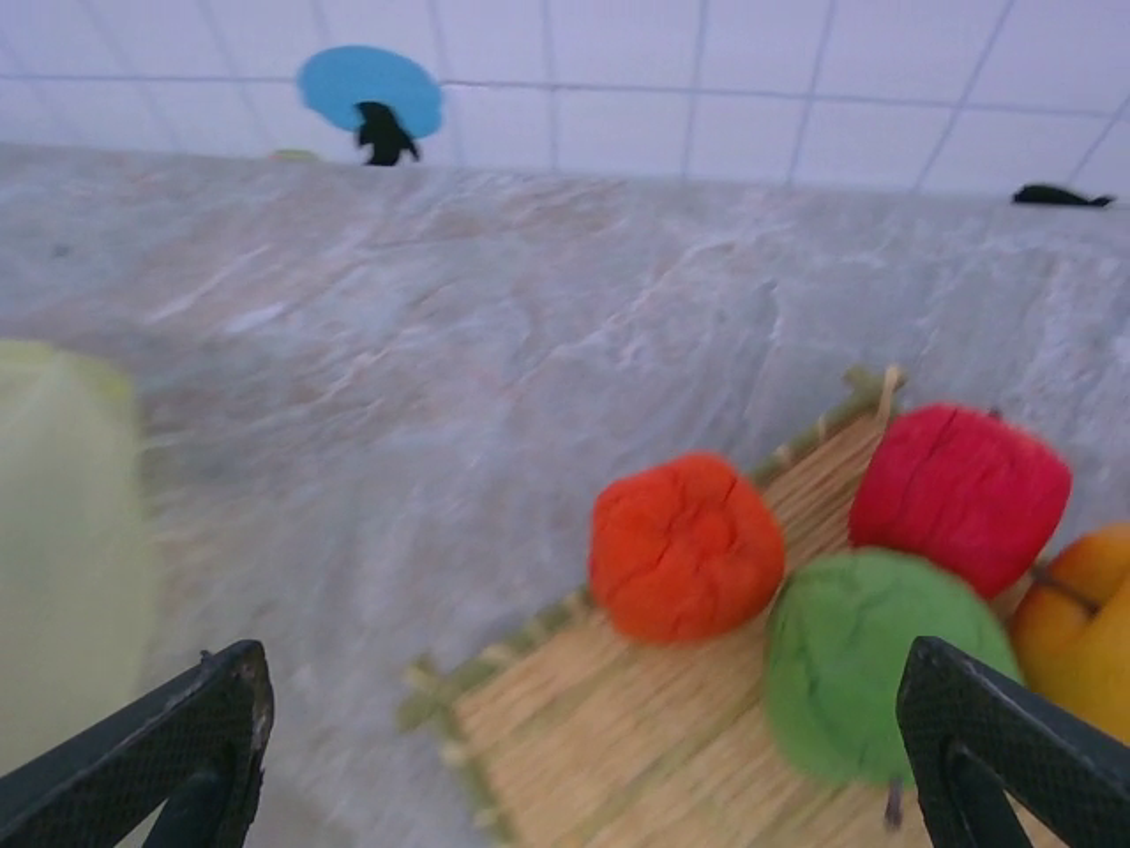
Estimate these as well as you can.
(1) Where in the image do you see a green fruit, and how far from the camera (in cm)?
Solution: [869, 663], 17.4 cm
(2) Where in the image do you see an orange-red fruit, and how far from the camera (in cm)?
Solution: [684, 546], 20.5 cm
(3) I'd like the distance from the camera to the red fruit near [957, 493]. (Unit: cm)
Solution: 20.3 cm.
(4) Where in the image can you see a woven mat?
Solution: [680, 744]
